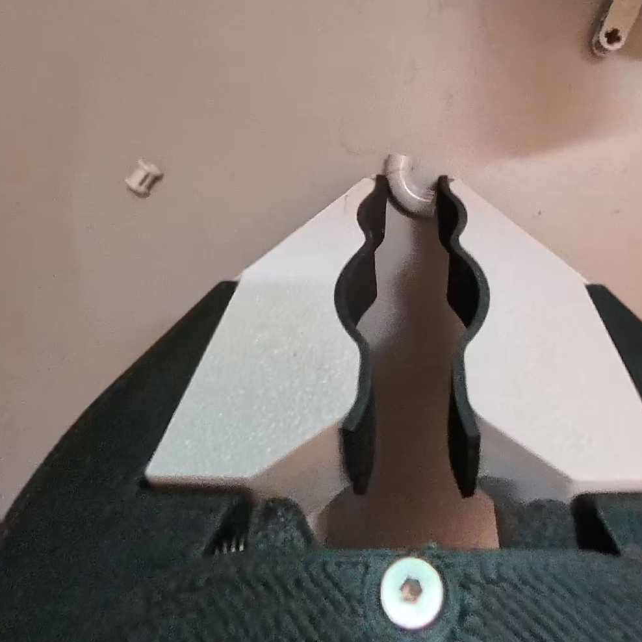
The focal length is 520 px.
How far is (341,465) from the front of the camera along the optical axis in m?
0.08

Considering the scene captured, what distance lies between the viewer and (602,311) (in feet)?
0.27

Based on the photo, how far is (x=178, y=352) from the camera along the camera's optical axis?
3.44 inches

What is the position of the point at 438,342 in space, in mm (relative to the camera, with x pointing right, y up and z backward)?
(37, -5, -157)

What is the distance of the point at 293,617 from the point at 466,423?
31 millimetres

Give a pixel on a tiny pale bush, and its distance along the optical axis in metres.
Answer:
(144, 177), 0.158 metres

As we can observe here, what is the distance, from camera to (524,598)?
2.05 inches

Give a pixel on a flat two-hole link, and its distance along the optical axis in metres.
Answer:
(621, 13), 0.121 metres

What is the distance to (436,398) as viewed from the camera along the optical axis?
16.0cm

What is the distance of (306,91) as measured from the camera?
0.15 m

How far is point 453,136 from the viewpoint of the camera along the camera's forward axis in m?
0.14

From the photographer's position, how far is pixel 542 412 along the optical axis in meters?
0.07

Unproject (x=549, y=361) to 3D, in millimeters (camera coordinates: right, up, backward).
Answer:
(35, -6, -76)
